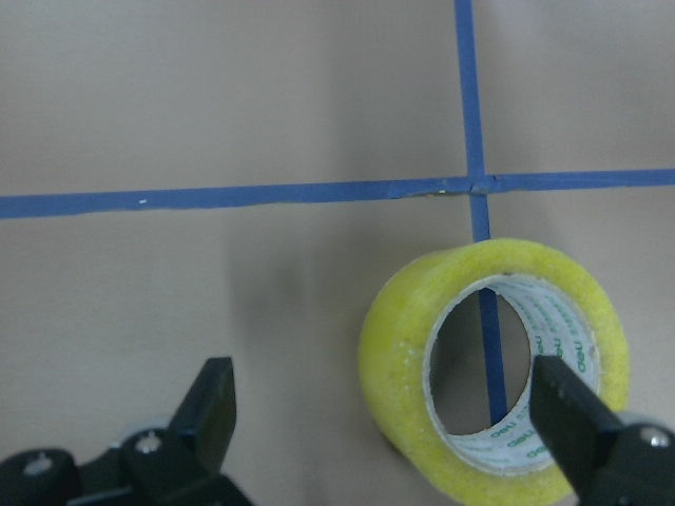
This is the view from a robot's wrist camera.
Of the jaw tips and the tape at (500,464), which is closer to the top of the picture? the jaw tips
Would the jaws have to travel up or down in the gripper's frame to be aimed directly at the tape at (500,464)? down
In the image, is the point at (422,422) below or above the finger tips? below
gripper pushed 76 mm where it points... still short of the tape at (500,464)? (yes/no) no
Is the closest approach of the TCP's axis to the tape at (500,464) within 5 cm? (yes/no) no
